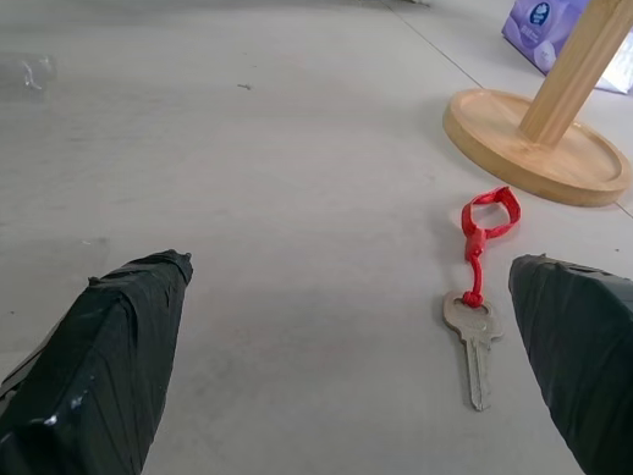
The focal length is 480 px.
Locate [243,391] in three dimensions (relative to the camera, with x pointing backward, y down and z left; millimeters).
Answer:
(-146, 47, 22)

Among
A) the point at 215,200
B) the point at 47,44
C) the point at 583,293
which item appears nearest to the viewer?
the point at 583,293

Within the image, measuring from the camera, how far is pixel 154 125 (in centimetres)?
24.5

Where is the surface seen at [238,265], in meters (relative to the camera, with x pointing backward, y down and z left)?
(-0.185, 0.011, 0.030)

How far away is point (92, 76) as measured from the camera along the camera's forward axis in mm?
269

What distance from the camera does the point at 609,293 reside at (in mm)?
75

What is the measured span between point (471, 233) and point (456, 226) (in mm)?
11

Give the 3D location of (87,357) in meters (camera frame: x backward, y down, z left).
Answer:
(-0.060, 0.015, 0.029)

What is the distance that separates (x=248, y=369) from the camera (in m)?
0.152

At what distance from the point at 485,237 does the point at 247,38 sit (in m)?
0.244

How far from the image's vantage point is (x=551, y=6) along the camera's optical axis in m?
0.436

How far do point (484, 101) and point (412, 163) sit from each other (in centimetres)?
11.5

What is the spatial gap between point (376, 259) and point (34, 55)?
23.4 centimetres

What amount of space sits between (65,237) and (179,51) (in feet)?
0.620

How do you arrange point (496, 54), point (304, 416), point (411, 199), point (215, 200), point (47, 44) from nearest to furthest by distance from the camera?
point (304, 416), point (215, 200), point (411, 199), point (47, 44), point (496, 54)

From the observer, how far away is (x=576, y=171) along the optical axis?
0.302m

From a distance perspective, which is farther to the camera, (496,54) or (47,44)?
(496,54)

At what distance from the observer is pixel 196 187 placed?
0.215 m

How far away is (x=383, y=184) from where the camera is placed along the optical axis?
25.2cm

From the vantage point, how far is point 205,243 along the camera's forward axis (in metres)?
0.190

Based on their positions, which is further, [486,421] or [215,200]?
[215,200]

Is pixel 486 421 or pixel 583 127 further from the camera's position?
pixel 583 127

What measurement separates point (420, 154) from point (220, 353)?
0.605 feet
